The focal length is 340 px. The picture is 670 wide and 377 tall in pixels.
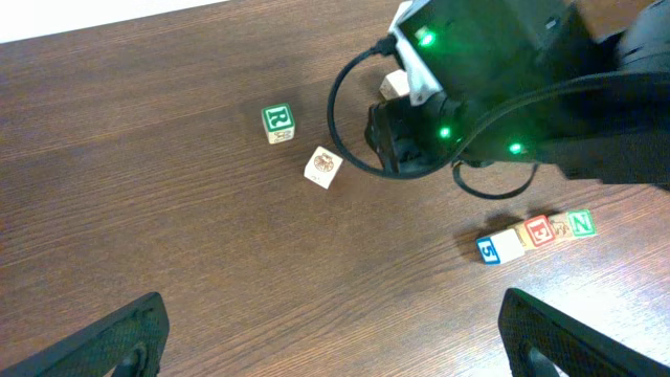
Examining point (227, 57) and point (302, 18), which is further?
point (302, 18)

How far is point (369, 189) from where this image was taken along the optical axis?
39.0 centimetres

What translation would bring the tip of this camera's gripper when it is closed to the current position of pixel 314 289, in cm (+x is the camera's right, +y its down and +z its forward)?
(-2.1, 7.0, 25.5)

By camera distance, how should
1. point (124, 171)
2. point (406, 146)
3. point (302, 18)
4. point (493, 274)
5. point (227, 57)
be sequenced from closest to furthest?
1. point (406, 146)
2. point (124, 171)
3. point (493, 274)
4. point (227, 57)
5. point (302, 18)

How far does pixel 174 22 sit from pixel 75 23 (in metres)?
0.106

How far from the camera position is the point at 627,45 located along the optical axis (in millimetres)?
160

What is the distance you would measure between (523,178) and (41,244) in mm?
534

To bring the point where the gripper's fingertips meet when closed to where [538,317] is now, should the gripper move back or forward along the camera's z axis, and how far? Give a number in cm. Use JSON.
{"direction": "back", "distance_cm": 1.7}

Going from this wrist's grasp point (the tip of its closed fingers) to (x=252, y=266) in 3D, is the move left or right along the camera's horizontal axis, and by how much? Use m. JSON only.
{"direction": "left", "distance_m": 0.084}

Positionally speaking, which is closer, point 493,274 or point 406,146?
point 406,146

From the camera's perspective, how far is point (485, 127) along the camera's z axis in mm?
211

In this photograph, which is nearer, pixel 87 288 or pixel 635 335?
pixel 87 288

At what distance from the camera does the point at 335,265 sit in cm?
36.0

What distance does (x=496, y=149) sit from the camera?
21.7 cm

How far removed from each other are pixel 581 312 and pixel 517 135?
0.306 m

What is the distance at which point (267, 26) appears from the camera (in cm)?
43.4

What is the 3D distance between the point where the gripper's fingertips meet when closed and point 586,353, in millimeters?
58

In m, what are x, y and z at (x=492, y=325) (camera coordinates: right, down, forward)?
(0.169, 0.147, 0.365)

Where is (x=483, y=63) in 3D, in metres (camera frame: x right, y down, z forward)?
(0.080, -0.068, 0.183)

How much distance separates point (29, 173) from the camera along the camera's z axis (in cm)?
34.4

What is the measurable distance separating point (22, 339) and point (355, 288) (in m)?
0.308

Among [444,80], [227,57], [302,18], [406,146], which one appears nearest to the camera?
[444,80]

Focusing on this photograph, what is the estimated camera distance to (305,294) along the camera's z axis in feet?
1.138

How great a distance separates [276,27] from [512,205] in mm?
369

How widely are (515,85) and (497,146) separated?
0.044 m

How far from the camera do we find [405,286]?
0.363m

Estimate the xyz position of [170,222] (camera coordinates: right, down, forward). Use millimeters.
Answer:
(-171, 34, 349)
